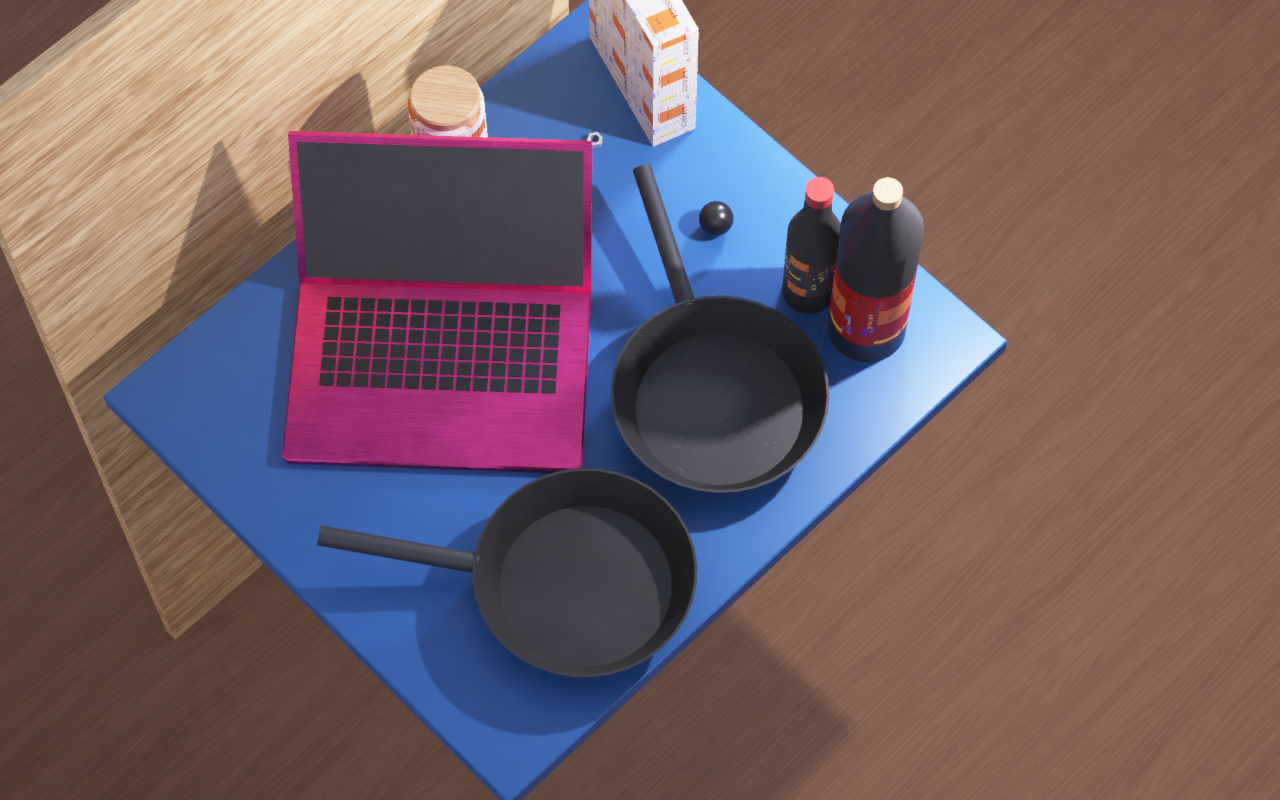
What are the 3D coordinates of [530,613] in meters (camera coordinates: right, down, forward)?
(-0.117, 0.229, 3.042)

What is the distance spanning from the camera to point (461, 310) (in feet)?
10.466

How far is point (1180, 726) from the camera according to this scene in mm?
3917

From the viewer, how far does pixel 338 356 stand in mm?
3166

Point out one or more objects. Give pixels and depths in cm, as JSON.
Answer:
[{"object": "bottle", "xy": [875, 273], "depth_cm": 298.5}, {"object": "pan", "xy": [715, 382], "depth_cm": 316.0}]

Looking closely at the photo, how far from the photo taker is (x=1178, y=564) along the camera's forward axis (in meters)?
4.021

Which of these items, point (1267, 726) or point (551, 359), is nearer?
point (551, 359)

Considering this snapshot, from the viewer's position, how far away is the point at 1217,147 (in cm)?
431.4

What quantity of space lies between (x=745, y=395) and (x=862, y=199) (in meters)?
0.302

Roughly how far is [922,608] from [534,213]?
1.121 m

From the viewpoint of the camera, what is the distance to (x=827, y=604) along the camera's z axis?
3.995 meters

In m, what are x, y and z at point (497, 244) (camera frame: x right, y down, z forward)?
(-0.159, -0.173, 3.160)

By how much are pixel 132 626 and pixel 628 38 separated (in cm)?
128.4

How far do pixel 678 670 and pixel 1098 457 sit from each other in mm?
690

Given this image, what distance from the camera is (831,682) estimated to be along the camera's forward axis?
12.945 feet

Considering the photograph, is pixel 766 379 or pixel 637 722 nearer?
pixel 766 379

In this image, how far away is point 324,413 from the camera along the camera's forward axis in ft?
10.287

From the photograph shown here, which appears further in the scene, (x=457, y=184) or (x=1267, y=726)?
(x=1267, y=726)
